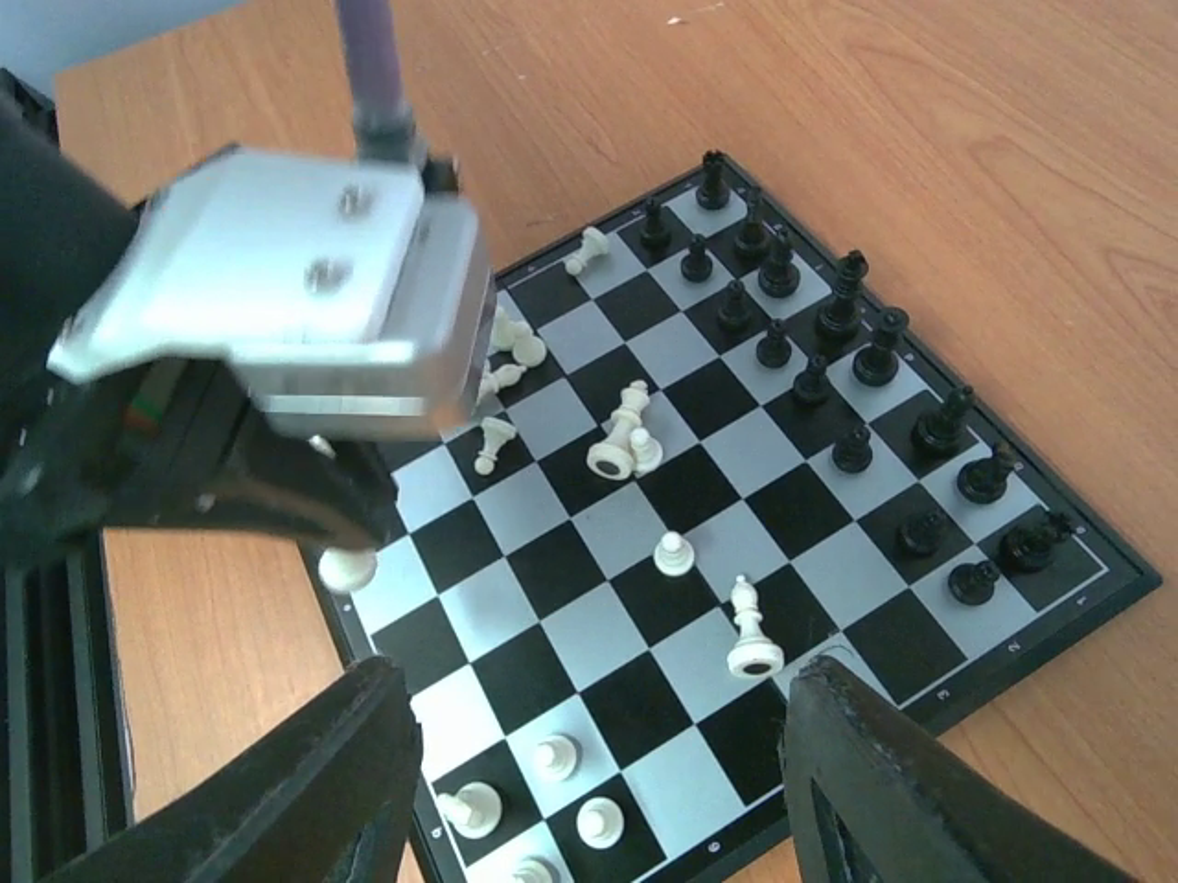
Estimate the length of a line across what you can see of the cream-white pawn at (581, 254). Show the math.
True size ≈ 2.5 cm
Opposite edges: (566, 270), (603, 233)
Size in pixels = √((603 - 566)² + (270 - 233)²) = 52 px
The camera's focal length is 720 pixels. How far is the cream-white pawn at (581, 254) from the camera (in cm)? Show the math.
Distance = focal length × true size / size in pixels = 720 × 2.5 / 52 = 34.6 cm
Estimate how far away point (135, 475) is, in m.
0.14
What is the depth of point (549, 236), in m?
0.40
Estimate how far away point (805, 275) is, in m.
0.34
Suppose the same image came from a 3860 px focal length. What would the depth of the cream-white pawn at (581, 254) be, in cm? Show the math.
Distance = focal length × true size / size in pixels = 3860 × 2.5 / 52 = 185.6 cm
